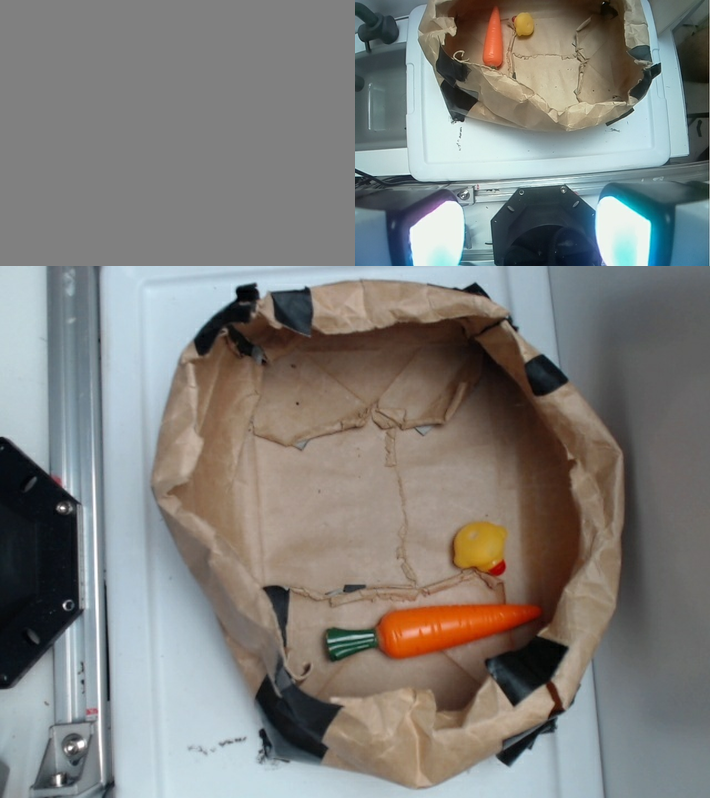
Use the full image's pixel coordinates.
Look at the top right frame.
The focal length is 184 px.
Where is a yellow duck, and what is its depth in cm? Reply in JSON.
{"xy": [524, 25], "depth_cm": 26.8}
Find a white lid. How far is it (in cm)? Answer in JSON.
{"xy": [522, 150], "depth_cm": 28.1}
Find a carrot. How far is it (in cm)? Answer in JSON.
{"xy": [492, 37], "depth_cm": 26.2}
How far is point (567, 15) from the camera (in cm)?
28.5
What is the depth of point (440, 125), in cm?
28.5
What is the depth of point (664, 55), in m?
0.285
